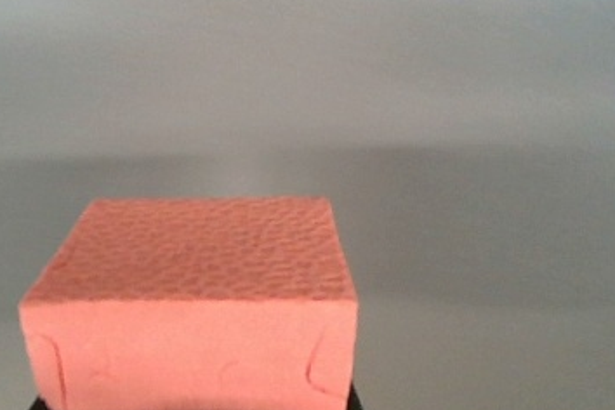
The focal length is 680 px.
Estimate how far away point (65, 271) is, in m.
0.131
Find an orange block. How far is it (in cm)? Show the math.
Location: (190, 327)
Edge pixels: (39, 387), (350, 383)
Apparent size = sqrt((350 - 39)^2 + (387 - 383)^2) = 311 px
Real size ≈ 5.8 cm
Distance from the camera = focal length * real size / apparent size = 680 * 5.8 / 311 = 12.7 cm
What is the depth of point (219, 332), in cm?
12.1
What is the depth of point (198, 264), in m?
0.134
